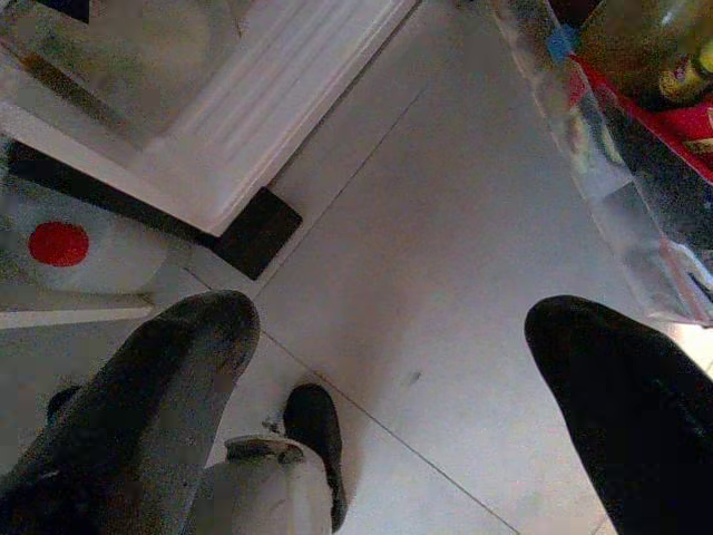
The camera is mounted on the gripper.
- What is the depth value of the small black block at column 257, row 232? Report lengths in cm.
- Looking through the camera, the small black block at column 257, row 232 is about 62.3 cm away.
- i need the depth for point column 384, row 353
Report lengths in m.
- From where the picture was taken, point column 384, row 353 is about 0.674 m away.
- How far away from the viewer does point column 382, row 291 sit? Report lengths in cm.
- Point column 382, row 291 lies at roughly 67.9 cm from the camera.
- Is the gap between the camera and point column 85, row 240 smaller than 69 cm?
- Yes
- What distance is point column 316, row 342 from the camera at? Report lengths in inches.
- Point column 316, row 342 appears at a camera distance of 26.4 in.
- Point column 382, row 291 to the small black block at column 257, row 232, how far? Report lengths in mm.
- The real-world distance between point column 382, row 291 and the small black block at column 257, row 232 is approximately 204 mm.
